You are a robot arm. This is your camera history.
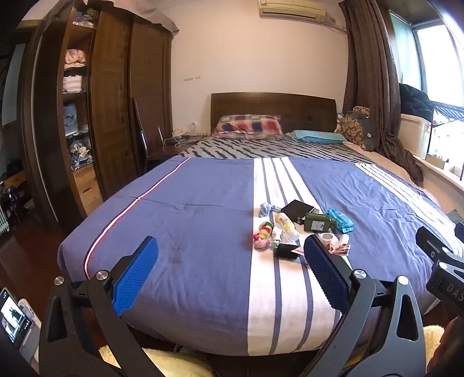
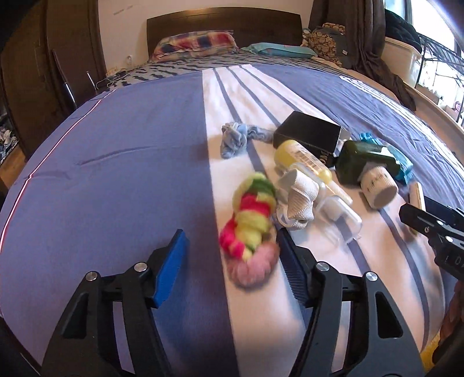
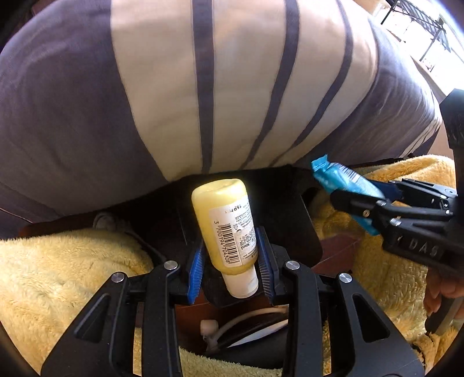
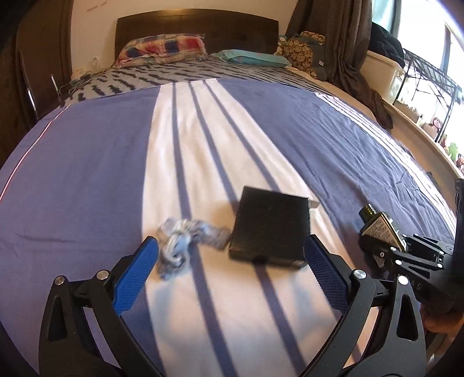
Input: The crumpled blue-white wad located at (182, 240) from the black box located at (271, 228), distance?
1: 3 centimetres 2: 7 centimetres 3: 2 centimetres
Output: 2
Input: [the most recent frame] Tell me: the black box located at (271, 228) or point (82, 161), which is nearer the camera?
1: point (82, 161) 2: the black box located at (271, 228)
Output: 2
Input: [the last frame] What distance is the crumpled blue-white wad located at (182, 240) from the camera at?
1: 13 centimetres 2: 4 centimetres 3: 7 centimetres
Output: 1
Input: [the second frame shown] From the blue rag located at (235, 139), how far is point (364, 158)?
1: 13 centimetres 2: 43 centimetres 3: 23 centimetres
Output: 1
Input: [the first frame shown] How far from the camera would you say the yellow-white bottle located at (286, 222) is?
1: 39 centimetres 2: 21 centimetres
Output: 1
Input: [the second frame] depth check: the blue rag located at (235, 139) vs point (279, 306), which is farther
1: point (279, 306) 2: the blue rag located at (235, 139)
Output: 2
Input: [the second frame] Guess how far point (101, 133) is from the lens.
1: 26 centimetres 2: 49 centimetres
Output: 1
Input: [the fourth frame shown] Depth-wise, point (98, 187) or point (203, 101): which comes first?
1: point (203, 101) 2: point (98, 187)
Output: 2
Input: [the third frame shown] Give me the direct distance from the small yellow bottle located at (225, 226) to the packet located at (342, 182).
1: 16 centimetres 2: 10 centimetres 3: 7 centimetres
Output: 2
